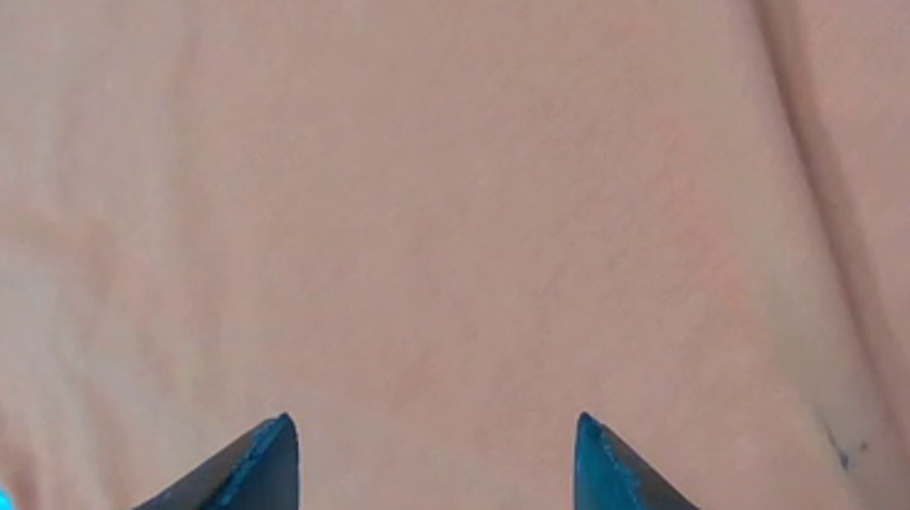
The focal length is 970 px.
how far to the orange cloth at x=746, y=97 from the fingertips 12.5cm
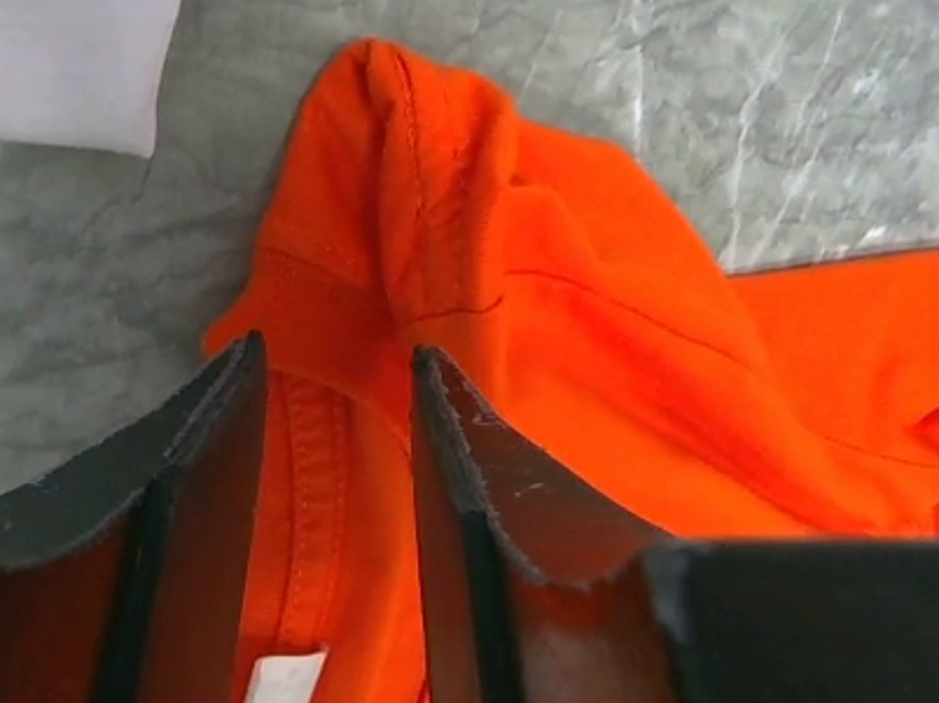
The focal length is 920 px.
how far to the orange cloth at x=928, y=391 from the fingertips 19.4cm
